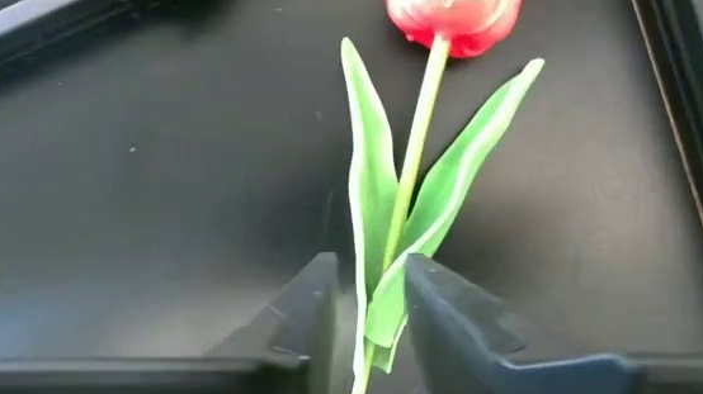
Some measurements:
* **depth reading for the spot at pixel (244, 34):** 0.136 metres
* **the spot at pixel (702, 305) / the spot at pixel (468, 338) distance:** 0.113 metres
* **straight-line distance the spot at pixel (253, 308) to the spot at pixel (476, 235):** 0.080 metres
* **the spot at pixel (183, 317) / the spot at pixel (20, 290) distance:** 0.065 metres
* **farther target (the spot at pixel (702, 305), the spot at pixel (468, 338)):** the spot at pixel (702, 305)
* **the spot at pixel (253, 308) depth estimate:** 0.143 metres
